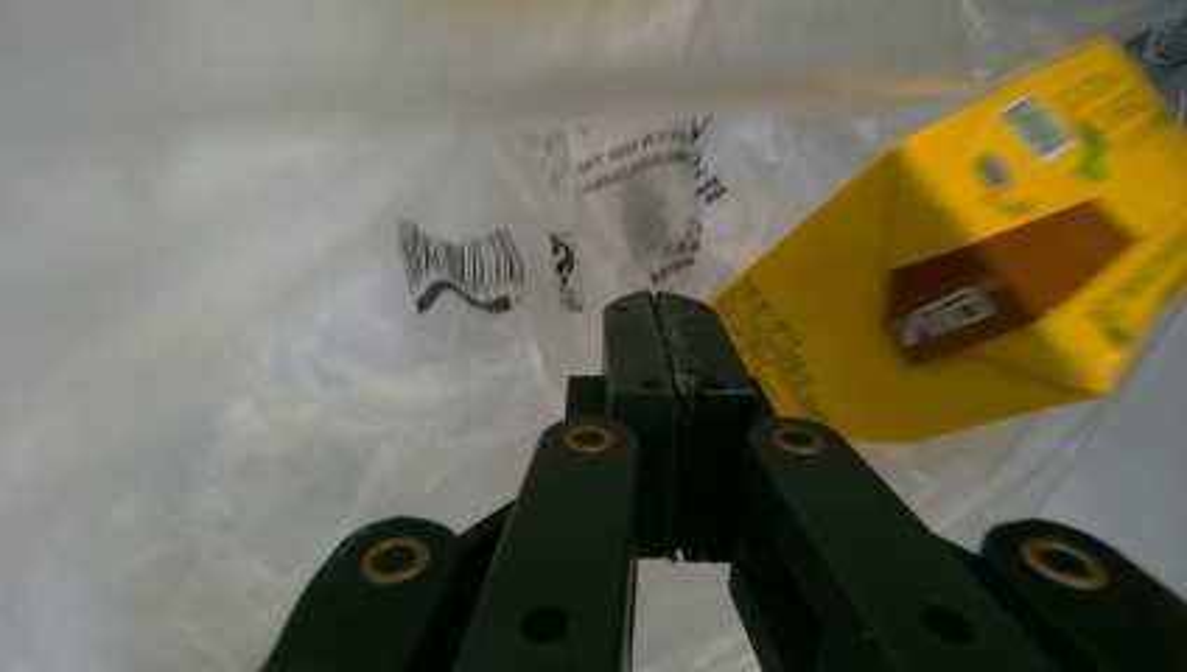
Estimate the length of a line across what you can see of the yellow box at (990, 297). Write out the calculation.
Physical size ≈ 3.9 cm
Edges: (905, 140), (1048, 403)
Apparent size = √((1048 − 905)² + (403 − 140)²) = 299 px
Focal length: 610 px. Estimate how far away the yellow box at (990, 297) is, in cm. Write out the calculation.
Distance from the camera = focal length × physical size / apparent size = 610 × 3.9 / 299 = 8.0 cm
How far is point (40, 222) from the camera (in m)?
0.147
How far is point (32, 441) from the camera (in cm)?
13.1
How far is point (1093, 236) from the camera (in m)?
0.081
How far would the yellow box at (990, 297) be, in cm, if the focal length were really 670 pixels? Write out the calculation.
Distance from the camera = focal length × physical size / apparent size = 670 × 3.9 / 299 = 8.7 cm
